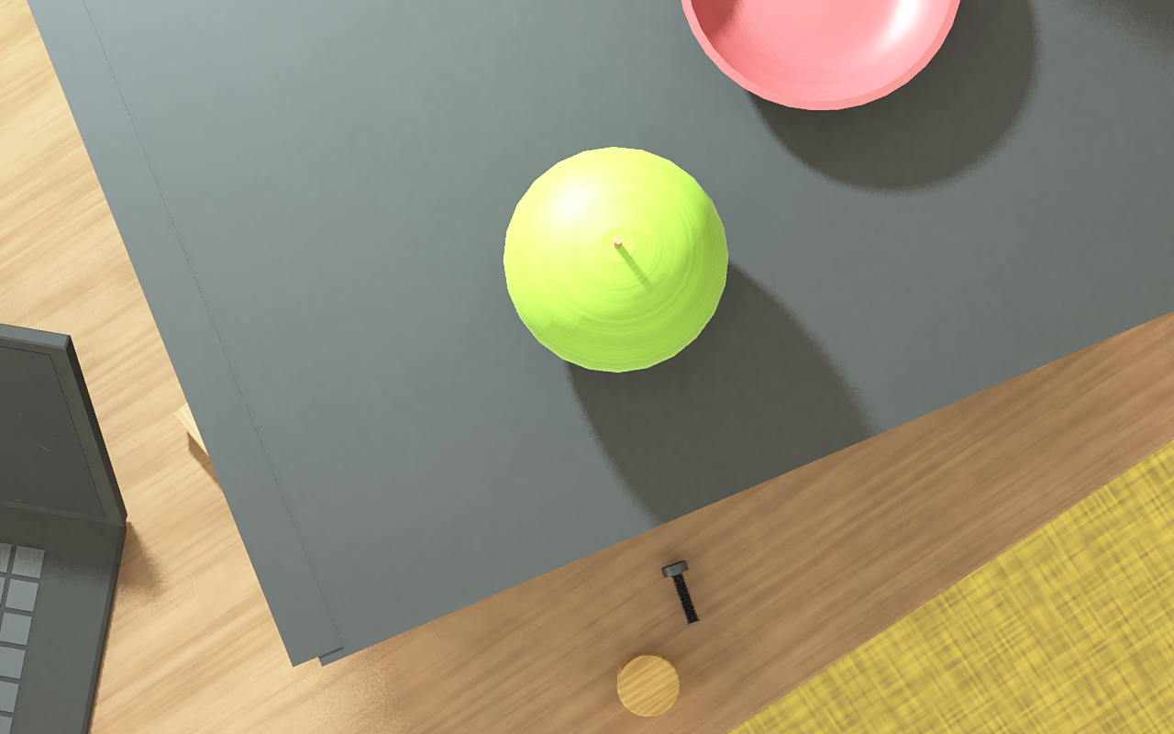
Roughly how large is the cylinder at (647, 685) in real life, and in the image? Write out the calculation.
Actual span ~ 3.5 cm
Opposite edges: (647, 651), (647, 716)
Apparent span = 716 - 651 = 65 px
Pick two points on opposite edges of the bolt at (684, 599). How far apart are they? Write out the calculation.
Actual span ~ 3.5 cm
Opposite edges: (673, 563), (692, 622)
Apparent span = sqrt((692 - 673)**2 + (622 - 563)**2) = 62 px
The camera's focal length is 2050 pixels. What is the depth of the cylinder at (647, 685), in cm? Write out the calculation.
Distance = focal length * actual span / apparent span = 2050 * 3.5 / 65 = 110.4 cm
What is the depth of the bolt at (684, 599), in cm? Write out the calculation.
Distance = focal length * actual span / apparent span = 2050 * 3.5 / 62 = 115.7 cm
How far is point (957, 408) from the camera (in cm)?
117.9
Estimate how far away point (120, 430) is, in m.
1.177
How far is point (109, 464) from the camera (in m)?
1.101
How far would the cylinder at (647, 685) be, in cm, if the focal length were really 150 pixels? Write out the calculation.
Distance = focal length * actual span / apparent span = 150 * 3.5 / 65 = 8.1 cm
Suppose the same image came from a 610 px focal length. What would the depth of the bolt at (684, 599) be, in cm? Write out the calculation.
Distance = focal length * actual span / apparent span = 610 * 3.5 / 62 = 34.4 cm
